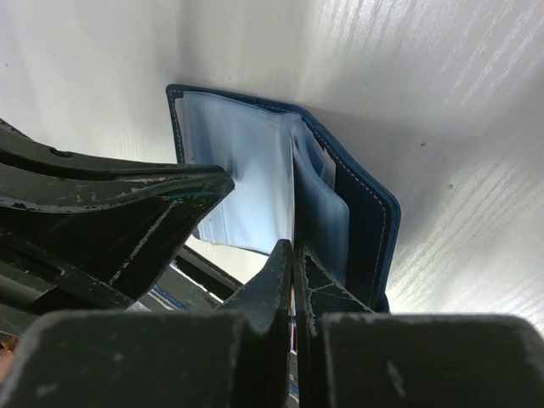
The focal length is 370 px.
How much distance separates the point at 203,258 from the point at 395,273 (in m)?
0.162

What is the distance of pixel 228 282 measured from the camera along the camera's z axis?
0.297m

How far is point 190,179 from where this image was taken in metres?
0.182

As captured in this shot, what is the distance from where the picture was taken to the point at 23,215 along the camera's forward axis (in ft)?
0.433

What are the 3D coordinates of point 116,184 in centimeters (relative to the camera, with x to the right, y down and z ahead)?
(-6.5, -0.8, 15.9)

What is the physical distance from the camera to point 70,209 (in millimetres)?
136

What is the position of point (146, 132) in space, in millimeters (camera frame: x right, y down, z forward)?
(-80, -46, 241)

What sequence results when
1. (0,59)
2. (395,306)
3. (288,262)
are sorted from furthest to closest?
(0,59) > (395,306) > (288,262)

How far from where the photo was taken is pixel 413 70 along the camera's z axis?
129mm

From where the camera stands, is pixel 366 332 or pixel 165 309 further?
pixel 165 309

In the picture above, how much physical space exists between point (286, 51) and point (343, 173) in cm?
5.7

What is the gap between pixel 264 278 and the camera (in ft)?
0.329

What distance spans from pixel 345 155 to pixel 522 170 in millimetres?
68

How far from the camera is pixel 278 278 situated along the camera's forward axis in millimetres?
99

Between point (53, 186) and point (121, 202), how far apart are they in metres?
0.025

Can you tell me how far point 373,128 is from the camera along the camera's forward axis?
5.91 inches

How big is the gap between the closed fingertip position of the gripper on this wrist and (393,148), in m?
0.059

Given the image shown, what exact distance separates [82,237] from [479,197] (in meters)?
0.162

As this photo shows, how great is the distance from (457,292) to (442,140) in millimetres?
80

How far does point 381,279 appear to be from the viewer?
0.555ft

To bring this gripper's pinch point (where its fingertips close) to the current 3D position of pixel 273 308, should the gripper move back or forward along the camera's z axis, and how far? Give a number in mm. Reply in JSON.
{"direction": "back", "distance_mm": 69}

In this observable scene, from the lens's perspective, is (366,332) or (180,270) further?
(180,270)

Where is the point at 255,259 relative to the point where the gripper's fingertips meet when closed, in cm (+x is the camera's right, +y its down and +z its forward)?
(-2.0, 2.1, 10.7)

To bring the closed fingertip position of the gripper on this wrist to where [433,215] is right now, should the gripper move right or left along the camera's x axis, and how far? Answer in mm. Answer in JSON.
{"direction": "right", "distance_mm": 62}

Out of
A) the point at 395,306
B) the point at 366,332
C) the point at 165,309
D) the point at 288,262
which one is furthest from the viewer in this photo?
the point at 165,309

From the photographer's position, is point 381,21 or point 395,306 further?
point 395,306

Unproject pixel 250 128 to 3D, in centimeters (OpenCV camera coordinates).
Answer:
(-1.0, -3.6, 17.9)
